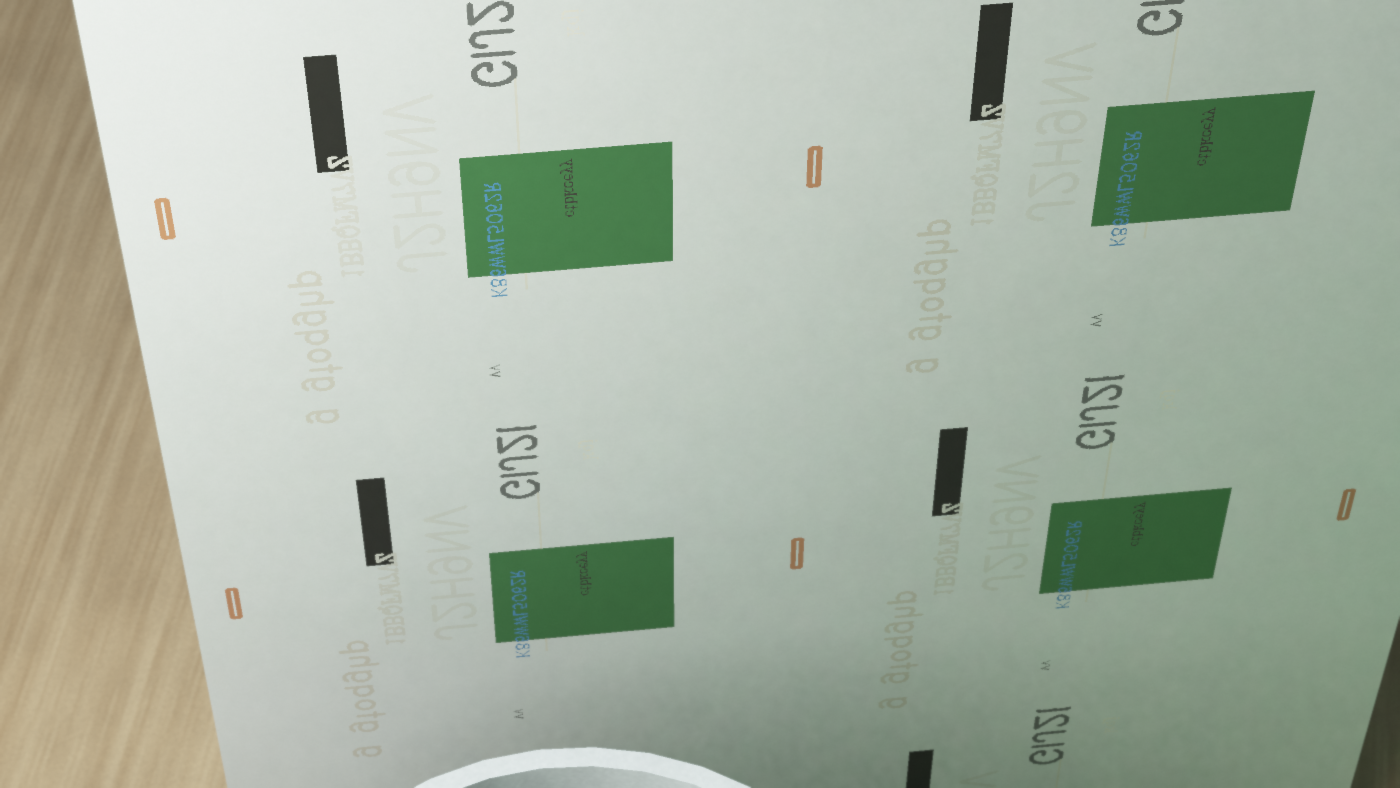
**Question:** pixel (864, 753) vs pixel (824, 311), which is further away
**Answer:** Pixel (864, 753).

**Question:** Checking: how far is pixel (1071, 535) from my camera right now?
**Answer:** 463 millimetres.

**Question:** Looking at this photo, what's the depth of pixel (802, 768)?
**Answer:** 502 millimetres.

